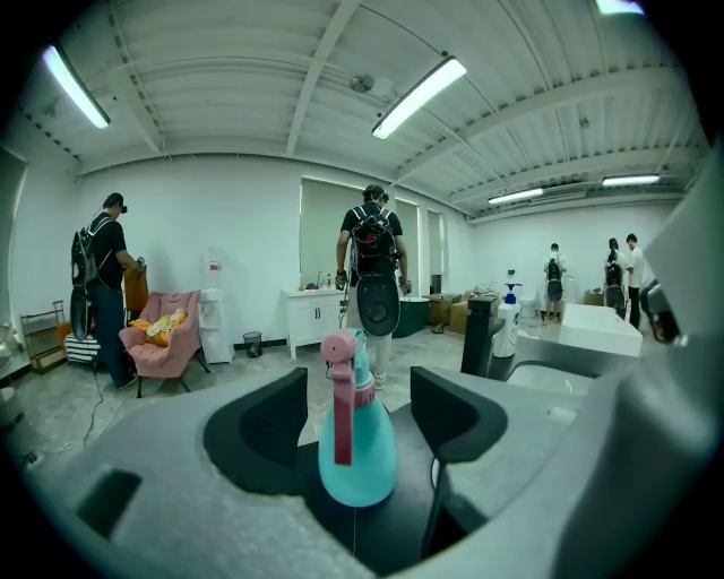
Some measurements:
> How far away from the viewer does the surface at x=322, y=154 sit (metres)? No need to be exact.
2.2 m
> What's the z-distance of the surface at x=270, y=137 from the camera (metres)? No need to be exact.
1.7 m
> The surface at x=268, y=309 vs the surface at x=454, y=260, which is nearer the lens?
the surface at x=268, y=309
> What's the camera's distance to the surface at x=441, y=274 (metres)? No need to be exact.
4.2 m
